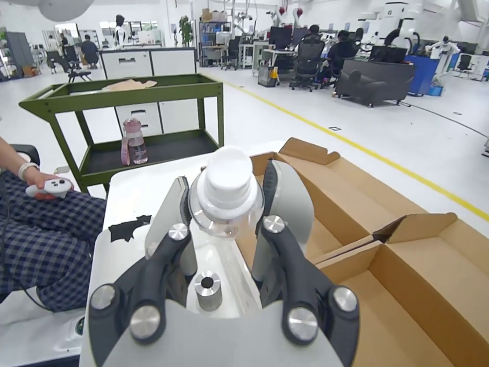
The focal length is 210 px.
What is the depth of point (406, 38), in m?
3.028
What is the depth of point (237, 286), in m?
0.337
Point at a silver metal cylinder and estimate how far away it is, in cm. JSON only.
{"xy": [208, 282], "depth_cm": 30.9}
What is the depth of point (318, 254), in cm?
38.3
